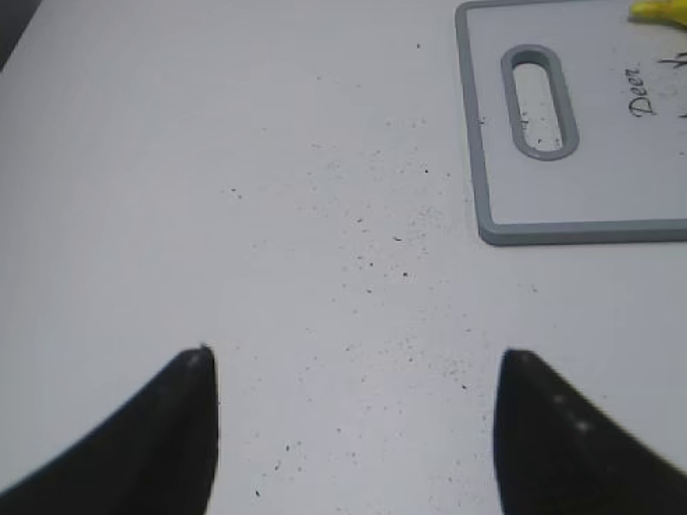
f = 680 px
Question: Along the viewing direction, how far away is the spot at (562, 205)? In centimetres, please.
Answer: ~40.3 centimetres

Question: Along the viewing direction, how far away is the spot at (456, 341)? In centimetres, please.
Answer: ~36.8 centimetres

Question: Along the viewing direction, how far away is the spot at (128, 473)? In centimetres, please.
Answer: ~8.3 centimetres

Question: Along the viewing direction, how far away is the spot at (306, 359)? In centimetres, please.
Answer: ~37.1 centimetres

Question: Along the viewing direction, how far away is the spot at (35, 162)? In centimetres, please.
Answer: ~47.9 centimetres

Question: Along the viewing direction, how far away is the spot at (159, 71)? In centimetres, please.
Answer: ~52.2 centimetres

